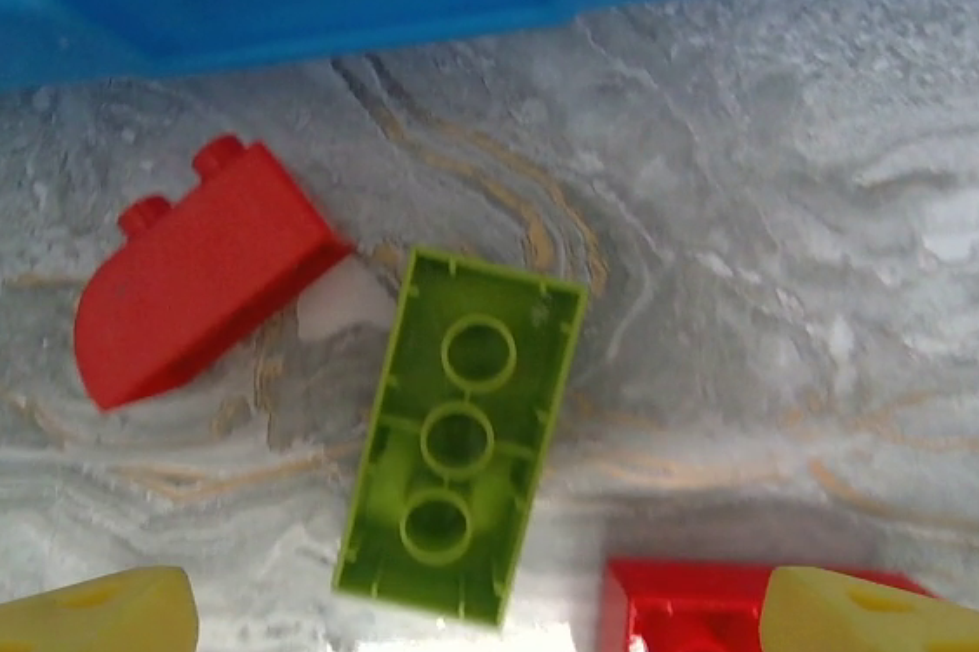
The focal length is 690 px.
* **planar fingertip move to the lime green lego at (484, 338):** 0.0 in to the right, 0.8 in up
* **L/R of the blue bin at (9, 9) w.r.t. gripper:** Left
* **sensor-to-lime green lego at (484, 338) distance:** 4.8 in
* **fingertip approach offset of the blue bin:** 1.1 in
